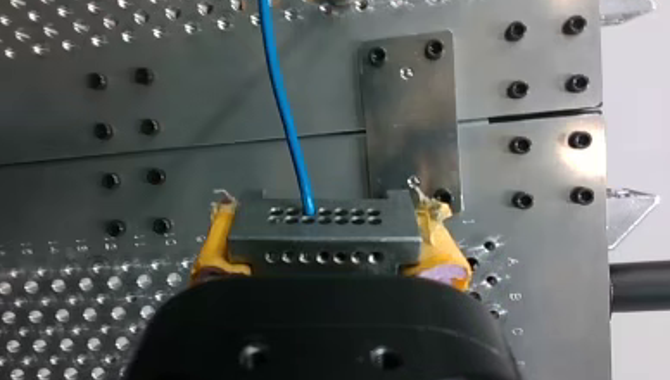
- the point at (613, 291) camera distance: 32.9 centimetres
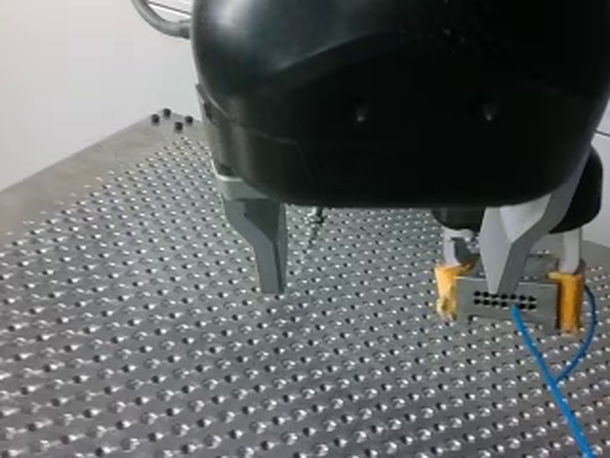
- the point at (2, 52) camera distance: 133.1 centimetres
